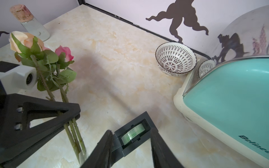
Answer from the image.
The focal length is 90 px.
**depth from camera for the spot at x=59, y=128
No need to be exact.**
13 centimetres

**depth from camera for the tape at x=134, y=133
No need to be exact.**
17 centimetres

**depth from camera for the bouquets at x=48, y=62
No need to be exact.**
20 centimetres

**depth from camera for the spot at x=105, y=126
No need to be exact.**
24 centimetres

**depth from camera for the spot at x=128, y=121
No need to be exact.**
25 centimetres

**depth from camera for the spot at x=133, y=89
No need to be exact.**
29 centimetres

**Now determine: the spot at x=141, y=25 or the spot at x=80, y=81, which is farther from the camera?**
the spot at x=141, y=25

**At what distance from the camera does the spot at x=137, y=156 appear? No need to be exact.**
21 centimetres

